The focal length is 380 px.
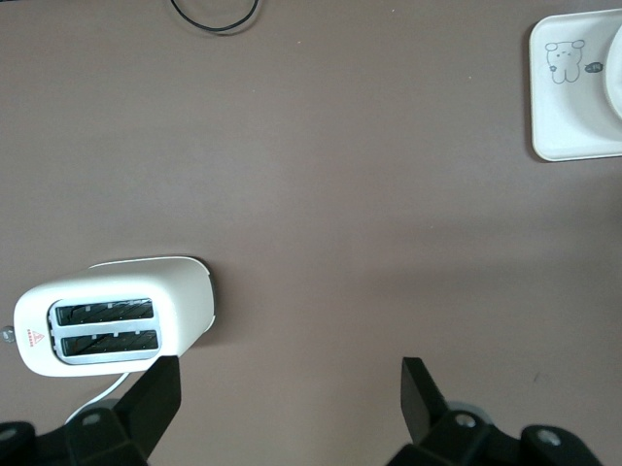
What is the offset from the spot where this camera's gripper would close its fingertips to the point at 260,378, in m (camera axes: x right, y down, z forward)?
(-0.081, 0.181, 0.482)

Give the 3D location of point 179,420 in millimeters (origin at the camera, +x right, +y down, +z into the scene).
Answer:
(-237, 323, 657)

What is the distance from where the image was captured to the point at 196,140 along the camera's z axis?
0.61 m

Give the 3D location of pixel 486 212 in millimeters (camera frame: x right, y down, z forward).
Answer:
(281, -41, 612)

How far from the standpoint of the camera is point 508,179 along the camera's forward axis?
0.61 m

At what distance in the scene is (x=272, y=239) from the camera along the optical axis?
0.62 m

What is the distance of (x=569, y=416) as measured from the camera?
2.107ft

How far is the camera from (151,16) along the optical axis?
0.59m

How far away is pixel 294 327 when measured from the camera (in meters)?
0.64

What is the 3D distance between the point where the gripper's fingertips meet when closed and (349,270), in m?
0.47

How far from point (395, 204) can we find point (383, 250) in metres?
0.08

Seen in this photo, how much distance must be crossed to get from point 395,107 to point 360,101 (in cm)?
5.7

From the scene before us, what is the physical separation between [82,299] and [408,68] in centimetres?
58.2

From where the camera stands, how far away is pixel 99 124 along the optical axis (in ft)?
2.00

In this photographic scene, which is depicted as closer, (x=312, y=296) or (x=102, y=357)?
(x=102, y=357)

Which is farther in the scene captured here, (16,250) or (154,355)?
(16,250)

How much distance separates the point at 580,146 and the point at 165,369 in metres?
0.69

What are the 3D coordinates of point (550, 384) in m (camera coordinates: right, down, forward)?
(0.404, 0.253, 0.638)

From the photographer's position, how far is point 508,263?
2.032 feet

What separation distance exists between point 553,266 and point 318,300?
15.49 inches

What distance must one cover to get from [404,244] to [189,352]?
41.0 cm

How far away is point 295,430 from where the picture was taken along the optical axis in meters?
0.65

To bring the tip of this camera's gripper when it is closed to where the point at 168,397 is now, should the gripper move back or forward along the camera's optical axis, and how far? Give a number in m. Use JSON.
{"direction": "back", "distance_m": 0.023}

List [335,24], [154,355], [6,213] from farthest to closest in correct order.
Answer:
[6,213] → [335,24] → [154,355]

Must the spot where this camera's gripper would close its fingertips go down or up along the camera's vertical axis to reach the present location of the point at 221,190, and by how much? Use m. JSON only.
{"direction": "up", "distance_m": 0.138}

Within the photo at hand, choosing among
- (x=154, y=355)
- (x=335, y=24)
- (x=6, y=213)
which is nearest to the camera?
(x=154, y=355)

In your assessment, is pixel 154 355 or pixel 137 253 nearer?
pixel 154 355
